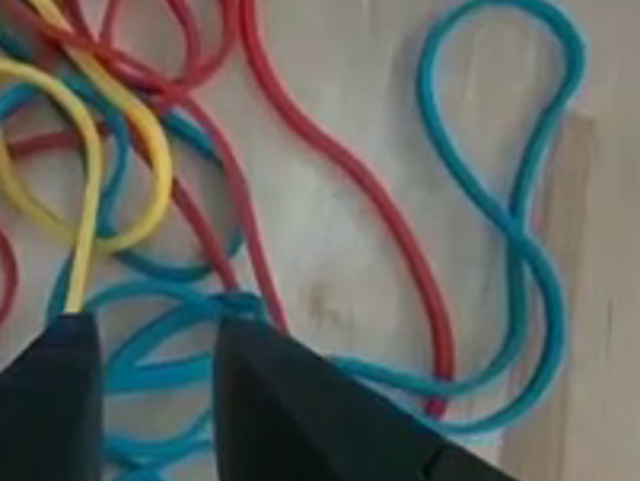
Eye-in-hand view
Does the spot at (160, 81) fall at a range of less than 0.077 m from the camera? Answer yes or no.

No.

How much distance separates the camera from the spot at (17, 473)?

6.8 cm.

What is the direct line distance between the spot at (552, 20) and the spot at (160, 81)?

7.7 cm.

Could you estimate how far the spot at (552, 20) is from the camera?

20.6 cm.

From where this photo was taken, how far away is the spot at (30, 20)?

16.4 cm.

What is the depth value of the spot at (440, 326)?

18.3 cm.

